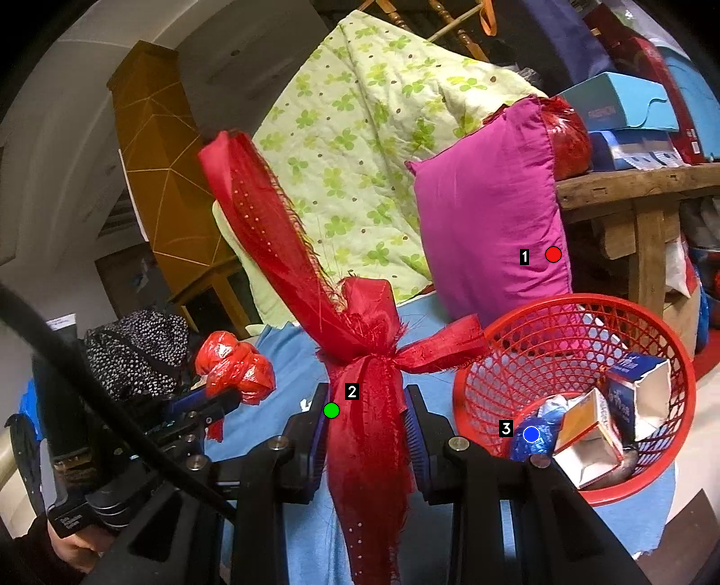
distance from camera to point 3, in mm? 214 mm.
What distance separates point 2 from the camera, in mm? 104 mm.
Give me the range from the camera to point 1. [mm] 288 mm.
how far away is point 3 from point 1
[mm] 222 mm.
